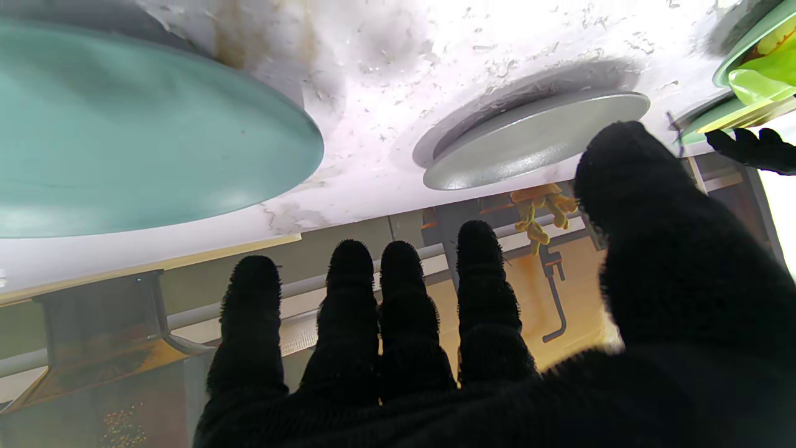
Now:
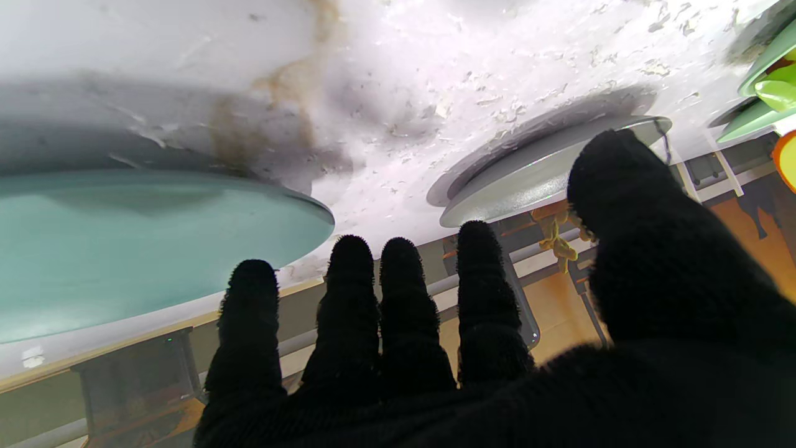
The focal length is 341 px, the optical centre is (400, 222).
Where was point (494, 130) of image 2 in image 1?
[485, 84]
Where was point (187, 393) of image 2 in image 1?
[154, 333]
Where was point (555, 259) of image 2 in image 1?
[528, 241]
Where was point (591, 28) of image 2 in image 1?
out of view
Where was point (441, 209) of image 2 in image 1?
[425, 169]
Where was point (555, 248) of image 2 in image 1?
[529, 231]
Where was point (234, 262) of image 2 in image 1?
[218, 187]
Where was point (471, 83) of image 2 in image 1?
[469, 21]
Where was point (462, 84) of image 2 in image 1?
[462, 20]
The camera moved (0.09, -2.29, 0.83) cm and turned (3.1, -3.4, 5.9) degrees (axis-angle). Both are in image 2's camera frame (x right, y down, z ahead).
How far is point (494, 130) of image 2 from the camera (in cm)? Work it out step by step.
Match in image 1: (485, 84)
Lens distortion: small
With the camera's turn undone = (485, 84) rotated by (-3.1, 3.4, -5.9) degrees = (491, 94)
Disparity in y = 94 - 130 = -36 px
Pixels from centre = 94 - 222 = -128 px
Depth = (focal length * move down - pixels from centre * move ahead) / disparity = (341 * (-2.29) - (-128) * 0.83) / (-36) = (-780.89 - (-106.24)) / (-36) = -674.65 / (-36) = 18.7 cm
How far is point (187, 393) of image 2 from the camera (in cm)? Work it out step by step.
Match in image 1: (154, 333)
Lens distortion: small
With the camera's turn undone = (154, 333) rotated by (-3.1, 3.4, -5.9) degrees = (192, 372)
Disparity in y = 372 - 393 = -21 px
Pixels from centre = 372 - 222 = 150 px
Depth = (focal length * move down - pixels from centre * move ahead) / disparity = (341 * (-2.29) - 150 * 0.83) / (-21) = (-780.89 - 124.5) / (-21) = -905.39 / (-21) = 43.1 cm
